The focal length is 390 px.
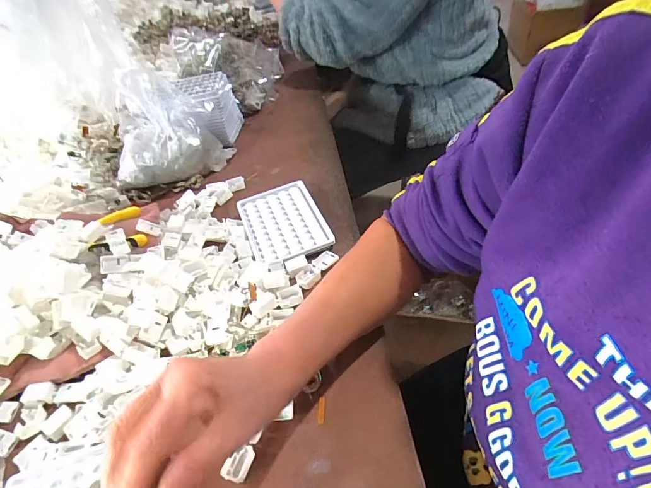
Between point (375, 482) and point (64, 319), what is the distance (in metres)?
0.317

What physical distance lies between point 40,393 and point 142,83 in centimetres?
40.4

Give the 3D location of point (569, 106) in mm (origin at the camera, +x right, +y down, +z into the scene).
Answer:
(129, -72, 207)

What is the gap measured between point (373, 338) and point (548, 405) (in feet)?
0.543

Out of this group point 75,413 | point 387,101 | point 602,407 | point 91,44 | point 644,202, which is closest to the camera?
point 644,202

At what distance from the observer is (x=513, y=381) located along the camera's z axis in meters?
0.266

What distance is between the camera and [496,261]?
10.79 inches

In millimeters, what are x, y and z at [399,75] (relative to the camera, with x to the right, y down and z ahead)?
(165, -376, 872)

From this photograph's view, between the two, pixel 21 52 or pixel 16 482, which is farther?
pixel 21 52

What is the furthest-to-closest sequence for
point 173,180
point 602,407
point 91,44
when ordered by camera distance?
point 91,44 → point 173,180 → point 602,407

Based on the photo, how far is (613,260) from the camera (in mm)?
188

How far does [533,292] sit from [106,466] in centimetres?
25.6

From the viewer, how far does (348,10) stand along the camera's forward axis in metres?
0.739

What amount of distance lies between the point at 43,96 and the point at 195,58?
11.30 inches

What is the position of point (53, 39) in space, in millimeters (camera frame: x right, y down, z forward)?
(-451, -339, 648)

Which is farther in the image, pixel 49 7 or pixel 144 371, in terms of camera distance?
pixel 49 7

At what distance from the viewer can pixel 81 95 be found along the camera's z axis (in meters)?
0.707

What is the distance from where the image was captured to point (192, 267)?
1.397 ft

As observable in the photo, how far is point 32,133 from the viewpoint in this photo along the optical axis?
2.317 feet

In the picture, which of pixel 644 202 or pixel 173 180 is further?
pixel 173 180

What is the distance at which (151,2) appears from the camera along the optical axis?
3.734ft

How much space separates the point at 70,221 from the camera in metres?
0.486

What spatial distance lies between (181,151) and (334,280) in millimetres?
369
